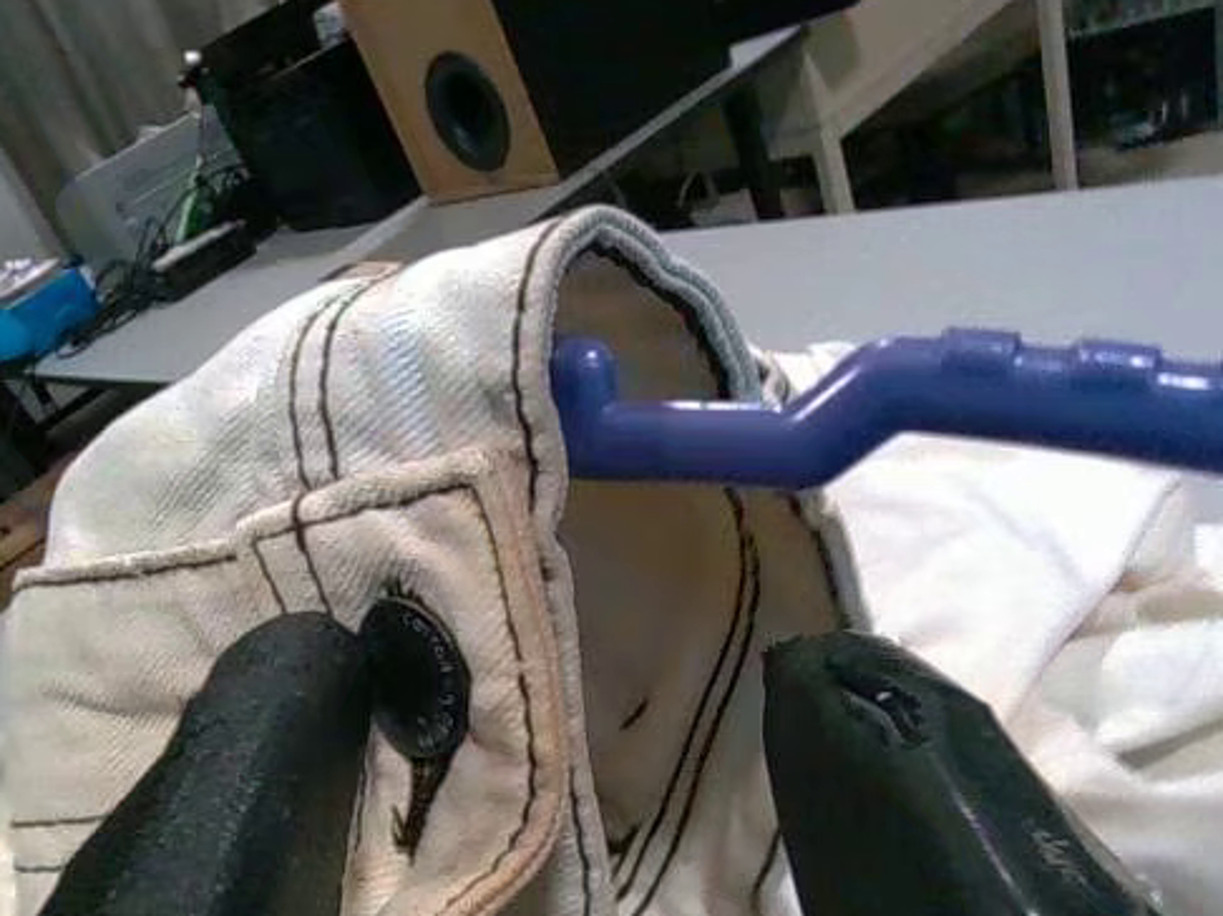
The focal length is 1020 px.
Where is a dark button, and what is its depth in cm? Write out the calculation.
Pixel: (418, 675)
Opposite edges: (406, 600), (429, 755)
Span in the image = √((429 - 406)² + (755 - 600)²) = 157 px
Actual span ≈ 1.5 cm
Distance from the camera = focal length · actual span / span in the image = 1020 · 1.5 / 157 = 9.7 cm
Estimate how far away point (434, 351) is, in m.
0.101
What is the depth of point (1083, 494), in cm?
26.5
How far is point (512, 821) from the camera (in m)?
0.090
